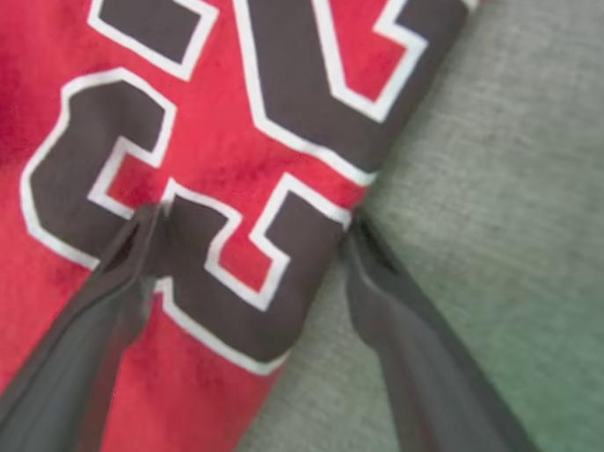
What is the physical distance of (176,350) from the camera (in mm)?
114

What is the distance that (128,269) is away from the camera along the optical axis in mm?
82

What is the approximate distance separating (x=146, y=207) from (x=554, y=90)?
0.292 ft

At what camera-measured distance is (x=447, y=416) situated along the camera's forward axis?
0.219ft

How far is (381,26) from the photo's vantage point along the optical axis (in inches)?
3.39

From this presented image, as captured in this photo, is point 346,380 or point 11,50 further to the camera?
point 11,50

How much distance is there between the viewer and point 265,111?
0.315ft

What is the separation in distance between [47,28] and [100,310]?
93mm

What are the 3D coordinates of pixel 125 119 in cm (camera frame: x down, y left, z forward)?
(-2.9, 4.8, 11.1)

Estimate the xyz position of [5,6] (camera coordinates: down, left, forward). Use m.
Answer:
(-0.072, 0.097, 0.123)

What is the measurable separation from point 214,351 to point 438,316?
0.189 feet

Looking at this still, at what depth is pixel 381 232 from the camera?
0.324ft

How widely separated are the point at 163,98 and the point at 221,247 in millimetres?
42

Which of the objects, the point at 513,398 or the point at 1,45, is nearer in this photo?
the point at 513,398

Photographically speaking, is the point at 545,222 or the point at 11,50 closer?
the point at 545,222

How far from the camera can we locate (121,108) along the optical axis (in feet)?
0.362

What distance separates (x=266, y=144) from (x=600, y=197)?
65 millimetres

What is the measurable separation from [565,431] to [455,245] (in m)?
0.041

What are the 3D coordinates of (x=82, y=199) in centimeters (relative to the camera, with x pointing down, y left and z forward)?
(-0.7, 6.1, 11.1)

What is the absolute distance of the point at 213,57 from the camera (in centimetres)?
9.8

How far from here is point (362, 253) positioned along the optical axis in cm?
9.1
